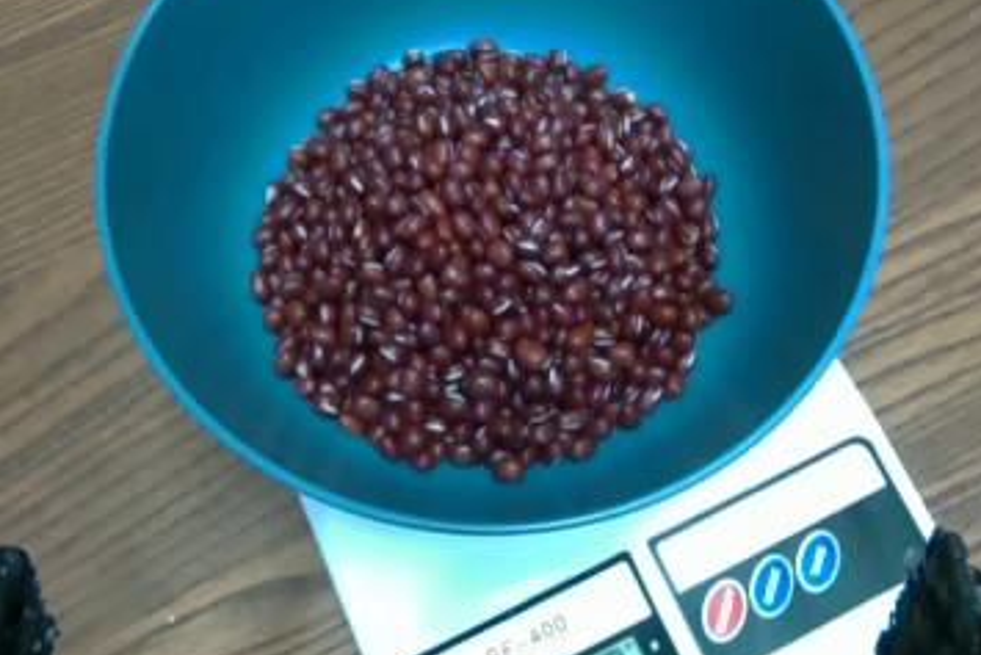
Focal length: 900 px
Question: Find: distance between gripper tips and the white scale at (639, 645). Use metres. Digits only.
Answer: 0.153

